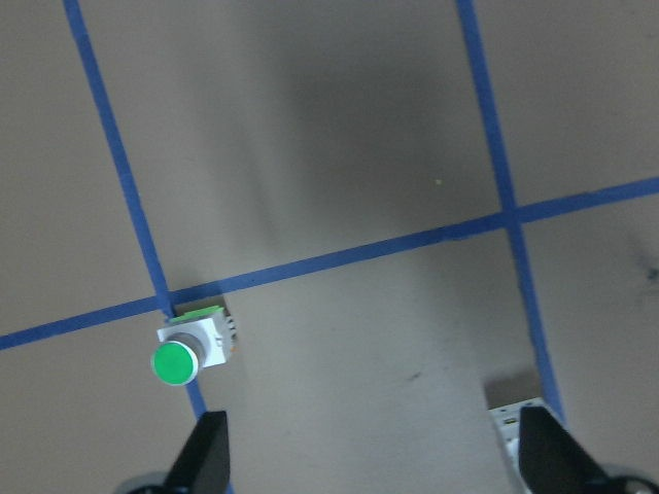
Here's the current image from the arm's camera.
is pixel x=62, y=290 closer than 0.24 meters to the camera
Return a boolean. false
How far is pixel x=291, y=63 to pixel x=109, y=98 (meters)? It comes to 0.124 meters.
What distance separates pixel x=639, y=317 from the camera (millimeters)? Somewhere near 312 millimeters.
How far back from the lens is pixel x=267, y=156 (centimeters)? Estimated at 31.3 centimeters.
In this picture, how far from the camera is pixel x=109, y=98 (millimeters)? Roughly 315 millimeters from the viewpoint.
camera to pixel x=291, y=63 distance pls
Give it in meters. 0.304 meters.
